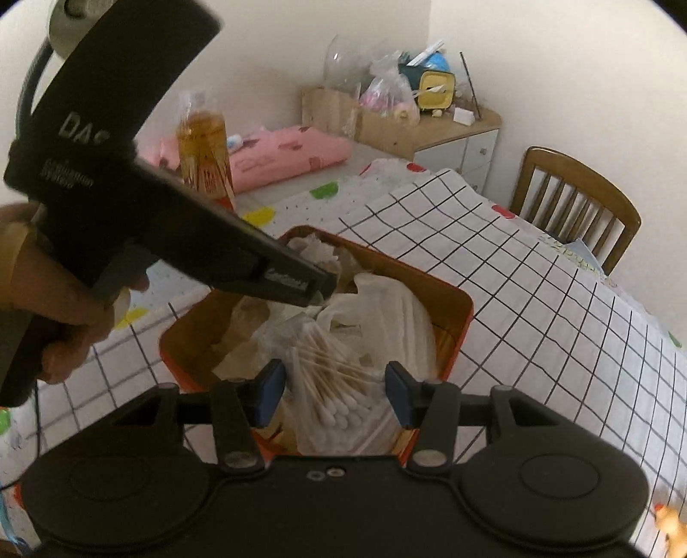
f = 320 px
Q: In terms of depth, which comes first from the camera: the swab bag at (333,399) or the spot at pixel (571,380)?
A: The swab bag at (333,399)
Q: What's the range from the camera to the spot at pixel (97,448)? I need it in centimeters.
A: 4.8 cm
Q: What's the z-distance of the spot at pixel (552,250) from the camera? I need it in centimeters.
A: 41.1 cm
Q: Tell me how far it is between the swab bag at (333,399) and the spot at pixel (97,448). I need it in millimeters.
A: 96 mm
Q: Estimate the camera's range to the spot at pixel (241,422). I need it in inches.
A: 2.8 in
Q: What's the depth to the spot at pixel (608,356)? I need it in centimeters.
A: 27.6 cm
